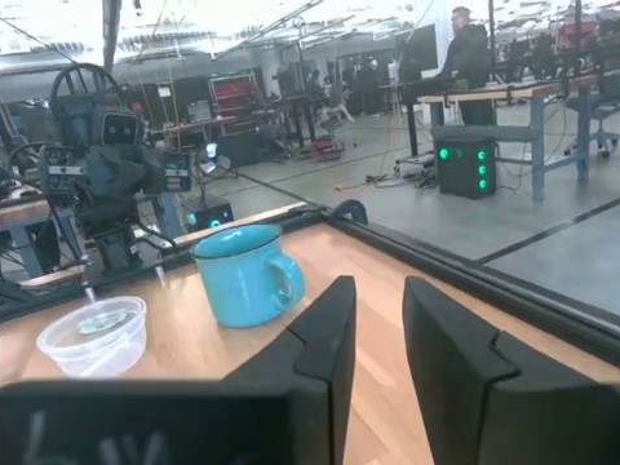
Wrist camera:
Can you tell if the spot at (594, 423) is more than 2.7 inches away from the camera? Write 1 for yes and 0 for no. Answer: 0
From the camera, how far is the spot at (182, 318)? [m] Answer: 0.55 metres.
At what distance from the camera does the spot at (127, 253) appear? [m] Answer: 0.71 metres.
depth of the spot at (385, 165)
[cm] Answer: 450 centimetres.
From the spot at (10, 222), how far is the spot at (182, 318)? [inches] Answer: 56 inches.
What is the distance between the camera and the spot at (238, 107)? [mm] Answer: 5087 millimetres.
